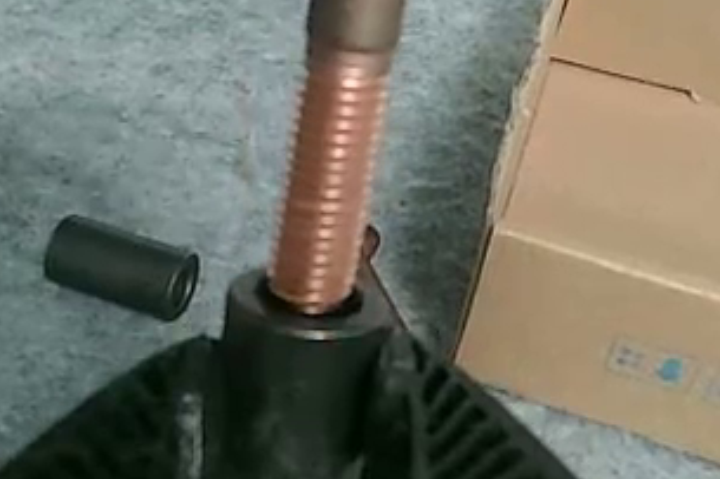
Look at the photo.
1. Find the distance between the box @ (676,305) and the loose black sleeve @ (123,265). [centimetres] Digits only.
12.6
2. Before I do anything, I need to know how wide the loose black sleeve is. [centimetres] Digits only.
1.7
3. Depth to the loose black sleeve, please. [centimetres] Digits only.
25.4
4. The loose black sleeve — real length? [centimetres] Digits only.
3.6
